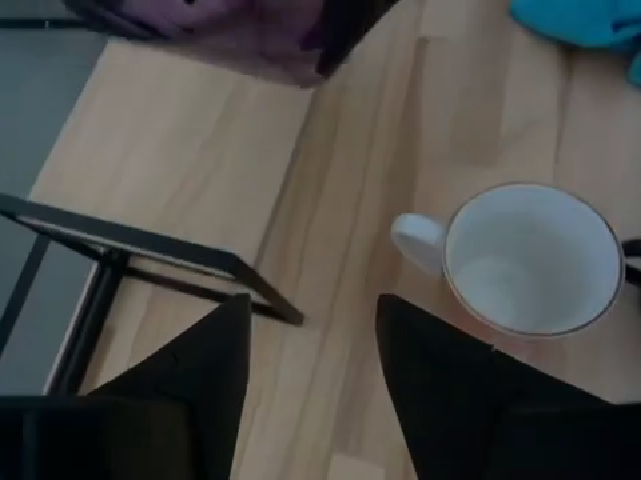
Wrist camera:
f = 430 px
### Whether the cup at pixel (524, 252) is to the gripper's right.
yes

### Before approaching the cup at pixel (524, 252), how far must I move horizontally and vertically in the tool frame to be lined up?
0.128 metres to the right, then 0.033 metres down

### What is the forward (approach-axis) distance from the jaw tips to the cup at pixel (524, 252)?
~0.134 metres

